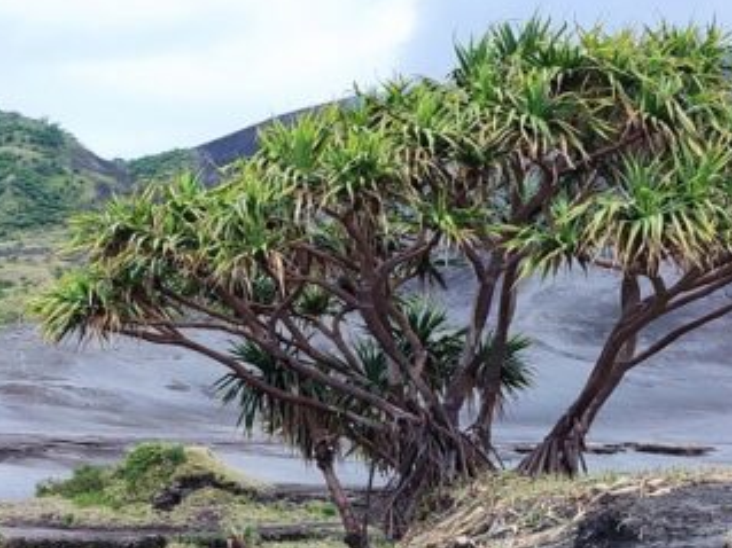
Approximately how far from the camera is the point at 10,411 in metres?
69.3

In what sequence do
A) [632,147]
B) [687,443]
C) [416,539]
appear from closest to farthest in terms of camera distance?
1. [416,539]
2. [632,147]
3. [687,443]

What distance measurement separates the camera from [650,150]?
1443 cm

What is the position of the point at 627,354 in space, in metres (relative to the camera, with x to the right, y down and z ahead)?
(2.56, 0.79, 15.58)

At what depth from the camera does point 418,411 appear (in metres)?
15.0

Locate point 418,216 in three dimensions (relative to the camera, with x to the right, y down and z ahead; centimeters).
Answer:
(48, -51, 1446)

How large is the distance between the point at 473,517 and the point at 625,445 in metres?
50.7

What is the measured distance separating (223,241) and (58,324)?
2181mm

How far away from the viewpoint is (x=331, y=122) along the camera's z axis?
46.9ft

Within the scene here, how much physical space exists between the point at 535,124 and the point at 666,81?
1.33 m

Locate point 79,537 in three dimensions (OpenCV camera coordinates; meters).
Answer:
(-5.83, 5.38, 32.58)

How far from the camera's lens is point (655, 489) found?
33.0 feet

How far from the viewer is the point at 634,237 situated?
12884 millimetres

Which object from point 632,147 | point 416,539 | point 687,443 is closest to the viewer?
point 416,539

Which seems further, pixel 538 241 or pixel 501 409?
pixel 501 409

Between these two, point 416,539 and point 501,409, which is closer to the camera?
point 416,539

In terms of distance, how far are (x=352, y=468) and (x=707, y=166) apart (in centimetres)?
5012

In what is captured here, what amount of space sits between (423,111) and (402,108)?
350 mm

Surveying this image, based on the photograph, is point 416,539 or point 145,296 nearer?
point 416,539

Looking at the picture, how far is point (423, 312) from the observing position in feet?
54.3

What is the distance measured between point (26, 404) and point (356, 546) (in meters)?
53.9

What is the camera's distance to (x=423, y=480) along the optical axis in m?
14.9

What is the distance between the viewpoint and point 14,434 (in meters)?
61.2
